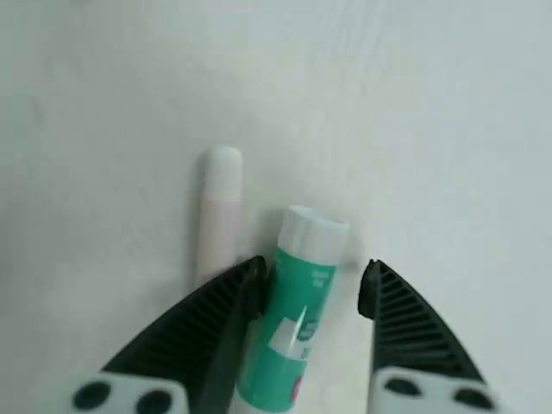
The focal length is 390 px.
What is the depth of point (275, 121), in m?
0.134
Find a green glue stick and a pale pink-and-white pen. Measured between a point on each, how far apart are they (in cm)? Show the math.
Green glue stick: at (297, 311), depth ≈ 13.1 cm
Pale pink-and-white pen: at (220, 208), depth ≈ 13.3 cm
Offset across the image ≈ 4.4 cm
Depth offset = 13.3 - 13.1 = 0.2 cm
Straight-line distance = √(offset across the image² + depth offset²) = √(4.4² + 0.2²) = 4.4 cm
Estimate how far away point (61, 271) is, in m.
0.139
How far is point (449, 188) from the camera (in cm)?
15.3
